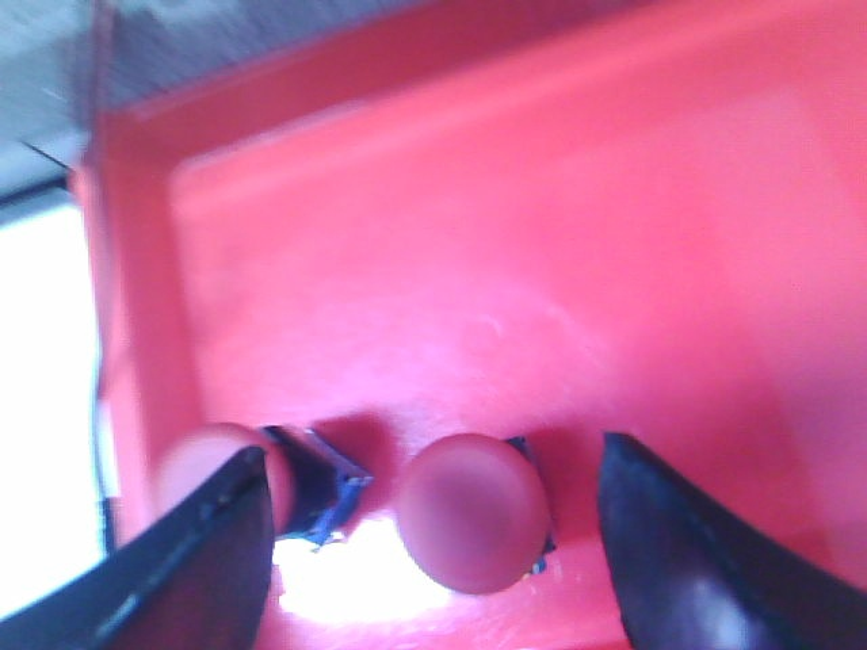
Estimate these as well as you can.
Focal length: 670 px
<question>move needed by the fingertips to reach the red plastic tray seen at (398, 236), gripper frame
Give it in m. Number only. Use signs: + is right and down and forward.</question>
<answer>-0.016, -0.006, +0.157</answer>
